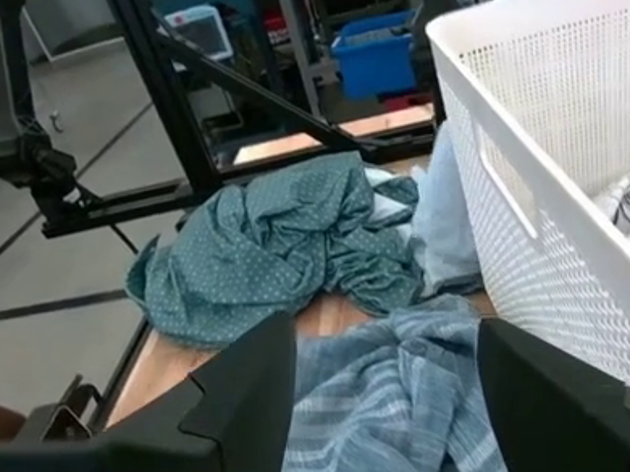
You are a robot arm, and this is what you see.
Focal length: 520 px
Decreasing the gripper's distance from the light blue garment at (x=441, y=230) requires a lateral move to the right.
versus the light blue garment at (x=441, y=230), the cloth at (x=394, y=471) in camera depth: closer
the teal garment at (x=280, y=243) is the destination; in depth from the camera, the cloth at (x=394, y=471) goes farther
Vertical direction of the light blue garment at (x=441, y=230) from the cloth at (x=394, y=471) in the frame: up
